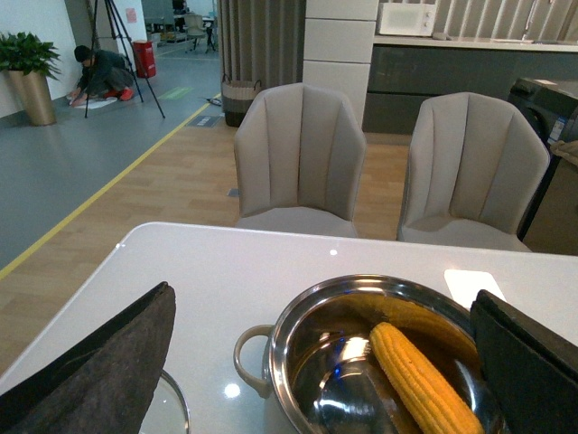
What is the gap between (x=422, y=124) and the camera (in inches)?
48.37

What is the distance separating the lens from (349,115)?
1.271 m

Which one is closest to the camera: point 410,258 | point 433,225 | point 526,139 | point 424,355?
point 424,355

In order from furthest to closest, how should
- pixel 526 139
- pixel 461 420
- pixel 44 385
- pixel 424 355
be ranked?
1. pixel 526 139
2. pixel 424 355
3. pixel 461 420
4. pixel 44 385

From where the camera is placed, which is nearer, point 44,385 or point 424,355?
point 44,385

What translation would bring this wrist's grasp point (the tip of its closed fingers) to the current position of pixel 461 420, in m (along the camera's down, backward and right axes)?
(0.165, -0.233, 0.154)

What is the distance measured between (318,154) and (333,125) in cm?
12.4

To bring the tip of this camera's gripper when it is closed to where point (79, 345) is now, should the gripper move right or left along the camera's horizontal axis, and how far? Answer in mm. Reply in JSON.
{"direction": "left", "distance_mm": 51}

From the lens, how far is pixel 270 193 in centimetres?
145.9

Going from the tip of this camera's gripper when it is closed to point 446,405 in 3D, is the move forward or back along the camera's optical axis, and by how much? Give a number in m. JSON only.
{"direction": "forward", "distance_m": 0.249}

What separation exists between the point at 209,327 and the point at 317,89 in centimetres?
102.8

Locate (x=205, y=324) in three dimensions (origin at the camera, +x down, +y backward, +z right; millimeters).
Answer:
(161, -568, -131)

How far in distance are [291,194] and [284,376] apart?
1171mm

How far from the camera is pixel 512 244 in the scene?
1.296 m

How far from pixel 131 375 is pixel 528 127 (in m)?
1.457

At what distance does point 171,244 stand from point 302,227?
0.665 m

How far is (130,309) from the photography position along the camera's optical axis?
0.085m

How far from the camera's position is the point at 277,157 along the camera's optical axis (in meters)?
1.397

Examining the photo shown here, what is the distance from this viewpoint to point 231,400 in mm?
456

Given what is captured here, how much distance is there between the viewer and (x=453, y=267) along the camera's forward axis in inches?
28.07

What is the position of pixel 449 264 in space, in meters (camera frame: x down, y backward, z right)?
(0.085, -0.718, 0.322)

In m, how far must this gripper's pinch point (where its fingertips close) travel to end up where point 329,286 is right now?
0.335

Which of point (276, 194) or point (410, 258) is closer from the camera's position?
point (410, 258)

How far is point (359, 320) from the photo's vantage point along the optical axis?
1.471 ft

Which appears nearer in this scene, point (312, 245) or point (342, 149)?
point (312, 245)

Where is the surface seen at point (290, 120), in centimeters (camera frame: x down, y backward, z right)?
(-37.8, -134.9, 0.7)

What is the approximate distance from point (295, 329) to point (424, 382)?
0.145 metres
